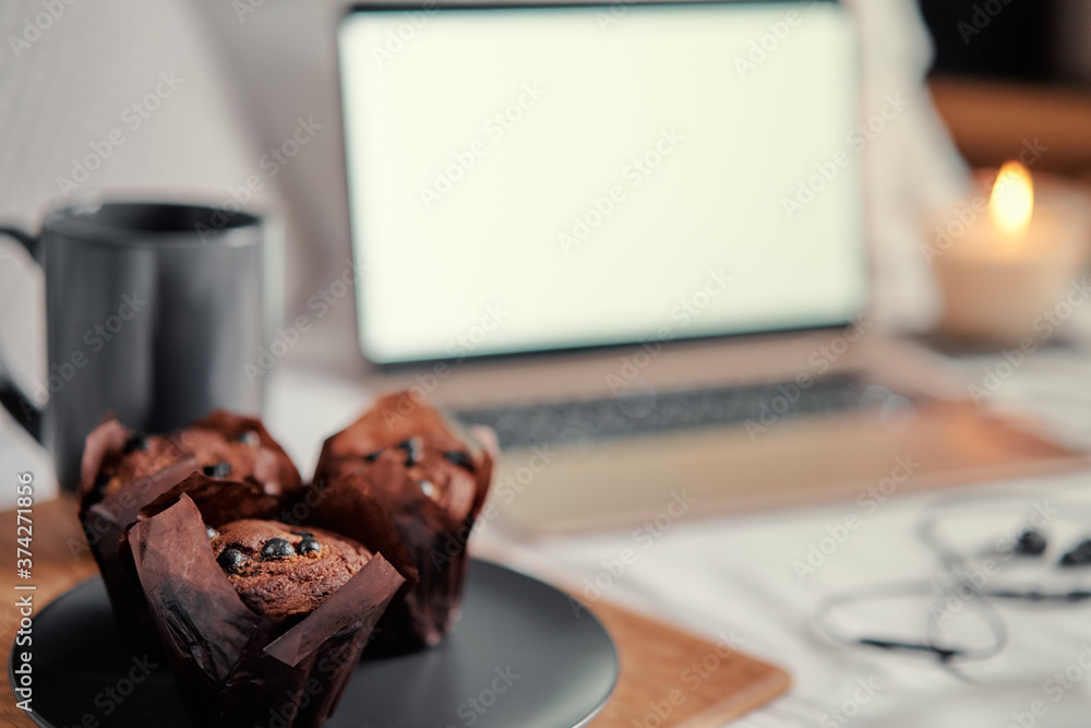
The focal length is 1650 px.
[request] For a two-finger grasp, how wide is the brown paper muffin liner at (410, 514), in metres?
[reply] 0.057 meters.
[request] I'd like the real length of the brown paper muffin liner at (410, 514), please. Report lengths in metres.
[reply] 0.091 meters.
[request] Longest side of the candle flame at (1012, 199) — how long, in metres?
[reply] 0.043 meters.
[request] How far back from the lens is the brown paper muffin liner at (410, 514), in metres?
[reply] 0.592 meters.
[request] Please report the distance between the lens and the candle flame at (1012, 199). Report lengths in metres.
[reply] 0.975 meters.
